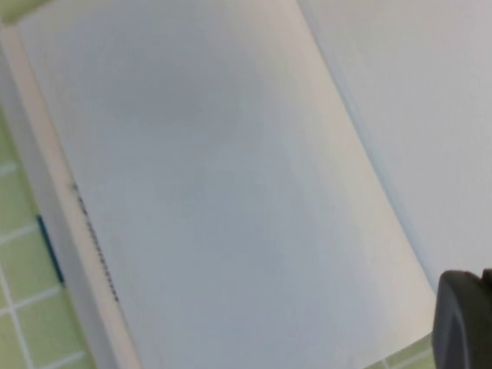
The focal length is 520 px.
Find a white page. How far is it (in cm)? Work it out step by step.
Pixel: (261, 257)
Opposite edges: (94, 226), (350, 125)
Apparent span = √((350 - 94)² + (226 - 125)²) = 275 px
Physical span ≈ 17.4 cm
Depth = focal length × physical span / apparent span = 520 × 17.4 / 275 = 32.9 cm
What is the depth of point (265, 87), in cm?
33.8
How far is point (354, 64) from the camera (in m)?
0.360
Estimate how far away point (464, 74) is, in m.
0.368
